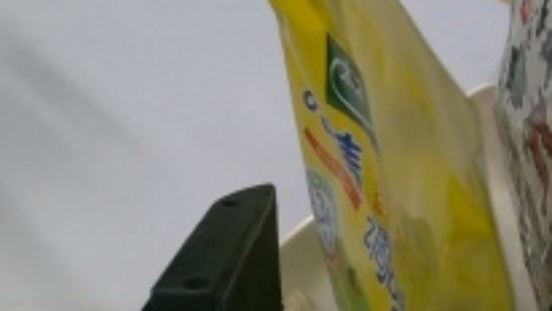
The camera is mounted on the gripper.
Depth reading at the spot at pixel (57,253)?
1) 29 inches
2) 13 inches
2
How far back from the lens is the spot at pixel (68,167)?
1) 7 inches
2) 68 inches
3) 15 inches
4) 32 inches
3
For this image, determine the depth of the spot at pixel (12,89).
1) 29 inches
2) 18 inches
2
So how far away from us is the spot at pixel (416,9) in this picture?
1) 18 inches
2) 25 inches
1
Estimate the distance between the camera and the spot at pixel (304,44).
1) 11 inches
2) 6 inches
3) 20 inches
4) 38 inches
2
